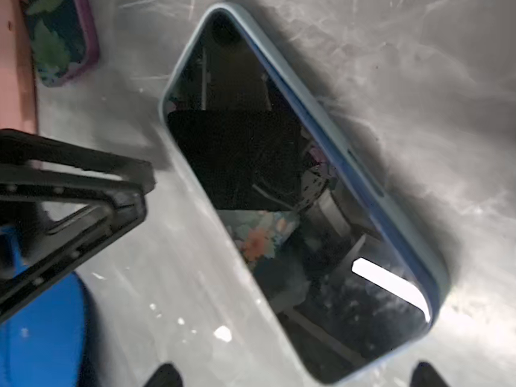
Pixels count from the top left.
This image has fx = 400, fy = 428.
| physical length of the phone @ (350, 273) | 149 mm |
